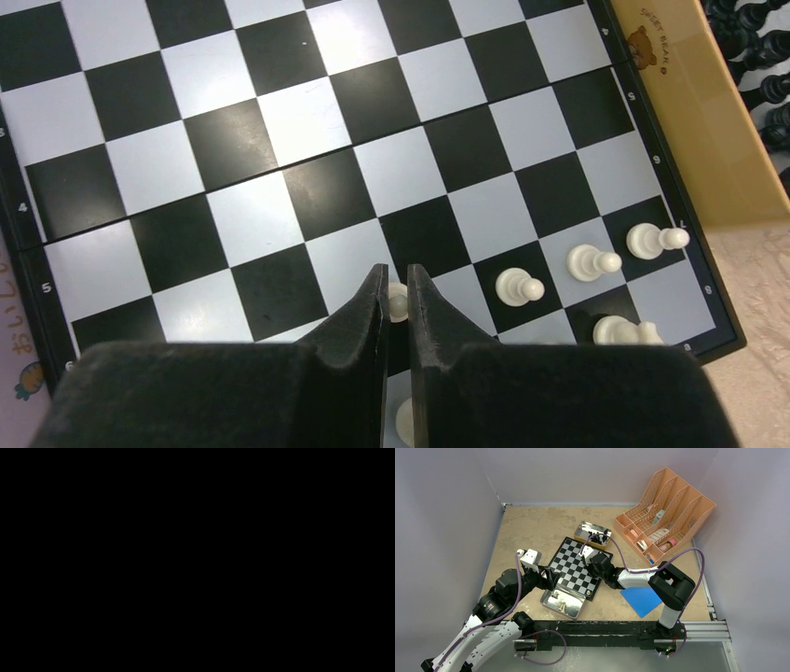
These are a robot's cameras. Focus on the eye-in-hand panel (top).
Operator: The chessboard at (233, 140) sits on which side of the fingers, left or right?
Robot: The chessboard at (233, 140)? left.
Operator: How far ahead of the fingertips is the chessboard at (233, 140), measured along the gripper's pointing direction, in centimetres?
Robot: Roughly 5.2cm.
